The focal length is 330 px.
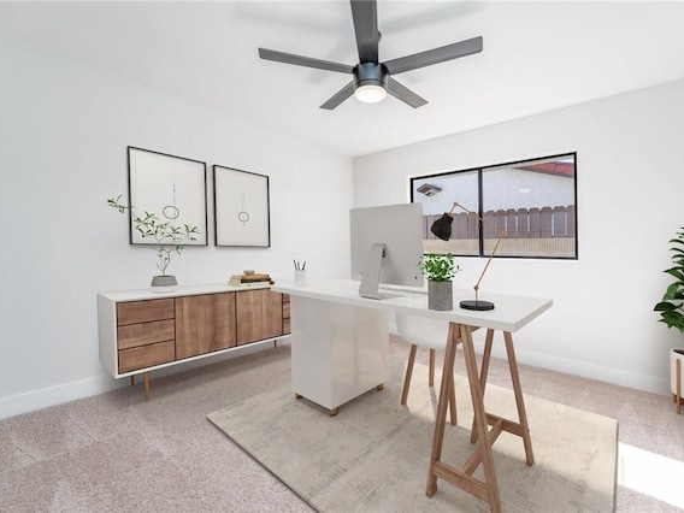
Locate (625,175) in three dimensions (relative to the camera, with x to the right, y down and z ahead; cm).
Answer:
(251, -72, 279)

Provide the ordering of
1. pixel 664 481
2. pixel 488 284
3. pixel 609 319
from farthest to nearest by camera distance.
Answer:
pixel 488 284, pixel 609 319, pixel 664 481

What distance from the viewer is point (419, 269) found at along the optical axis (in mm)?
1866

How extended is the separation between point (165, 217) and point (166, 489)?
218cm

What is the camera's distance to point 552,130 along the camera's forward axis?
10.4ft

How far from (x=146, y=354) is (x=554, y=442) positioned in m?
2.89

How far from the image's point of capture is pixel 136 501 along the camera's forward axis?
1.68m

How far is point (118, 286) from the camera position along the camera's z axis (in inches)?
115

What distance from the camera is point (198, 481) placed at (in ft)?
5.90

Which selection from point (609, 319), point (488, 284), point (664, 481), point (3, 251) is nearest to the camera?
point (664, 481)

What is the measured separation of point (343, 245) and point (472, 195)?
190 cm

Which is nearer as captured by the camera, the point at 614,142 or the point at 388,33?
the point at 388,33

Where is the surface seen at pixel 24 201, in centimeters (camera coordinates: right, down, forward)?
(-227, -39, 251)

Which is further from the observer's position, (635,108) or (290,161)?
(290,161)

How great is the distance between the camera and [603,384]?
2.84 metres

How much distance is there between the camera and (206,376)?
317 centimetres

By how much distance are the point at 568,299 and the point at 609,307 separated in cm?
33

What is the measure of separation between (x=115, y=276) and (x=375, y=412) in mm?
2401

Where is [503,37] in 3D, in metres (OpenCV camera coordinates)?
(1.10, -1.47, 2.17)

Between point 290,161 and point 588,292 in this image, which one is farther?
point 290,161

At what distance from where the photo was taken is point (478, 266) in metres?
3.77

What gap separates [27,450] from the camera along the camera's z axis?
209cm

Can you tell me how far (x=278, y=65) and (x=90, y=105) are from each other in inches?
61.3
